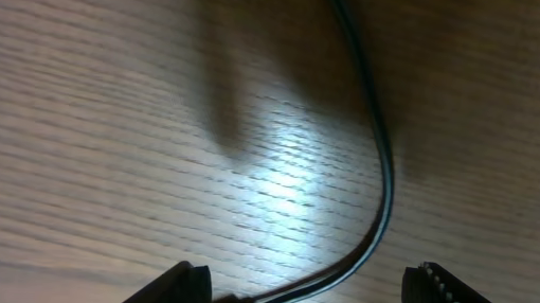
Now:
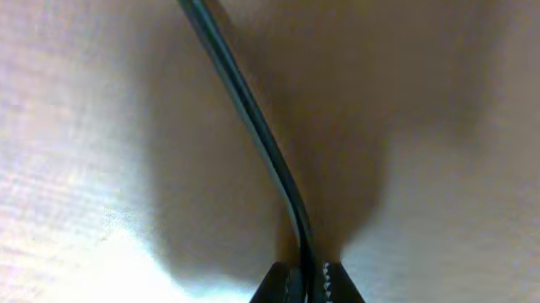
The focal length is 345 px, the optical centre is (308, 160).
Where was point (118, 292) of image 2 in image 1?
[270, 189]
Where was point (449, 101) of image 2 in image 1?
out of view
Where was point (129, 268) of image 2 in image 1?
[280, 170]
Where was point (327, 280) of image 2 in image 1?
on the gripper
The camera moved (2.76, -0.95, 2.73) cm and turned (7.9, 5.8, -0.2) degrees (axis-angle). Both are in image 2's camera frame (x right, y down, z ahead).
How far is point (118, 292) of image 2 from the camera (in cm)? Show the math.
Match in image 1: (270, 189)
Lens distortion: small
Corrected for the turn = (270, 189) rotated by (-7.9, -5.8, 0.2) degrees = (233, 239)
Disparity in x = 233 - 118 = 115 px
Pixels from centre = 233 - 308 = -75 px
Depth = (focal length · move right - pixels from centre · move ahead) / disparity = (345 · 2.76 - (-75) · 2.73) / 115 = (952.2 - (-204.75)) / 115 = 1156.95 / 115 = 10.1 cm
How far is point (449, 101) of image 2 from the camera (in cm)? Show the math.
Match in image 1: out of view, so can't triangulate
Depth ≈ 8.8 cm
